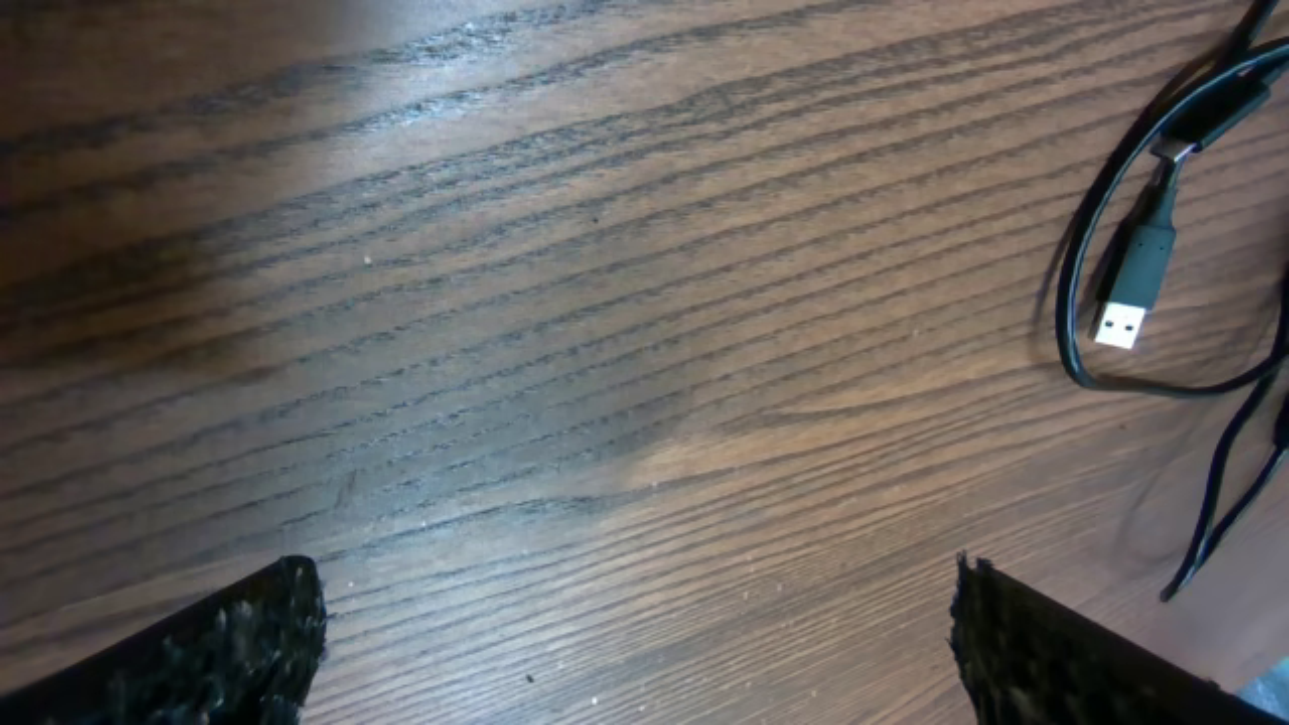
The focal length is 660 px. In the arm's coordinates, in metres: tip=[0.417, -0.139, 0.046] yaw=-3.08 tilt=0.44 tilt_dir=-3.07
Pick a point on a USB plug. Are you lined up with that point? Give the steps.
USB plug: pixel (1132, 282)
Where the gripper would land: (534, 420)
Error right in the picture ~ 0.188 m
Error up in the picture ~ 0.008 m
Picture right, in the arm's axes = (cos(yaw), sin(yaw)) = (cos(-3.08), sin(-3.08)) = (-0.998, -0.062)
Picture up, in the arm's axes = (-sin(yaw), cos(yaw)) = (0.062, -0.998)
Move = error right * picture right + error up * picture up = 0.188 * (-0.998, -0.062) + 0.008 * (0.062, -0.998) = (-0.187, -0.020) m
Target = tip + move = (0.417, -0.139) + (-0.187, -0.020) = (0.230, -0.159) m
Distance to move = sqrt((-0.187)**2 + (-0.020)**2) = 0.188 m
Lined up (within 0.02 m)? 0.188 >= 0.02, so no
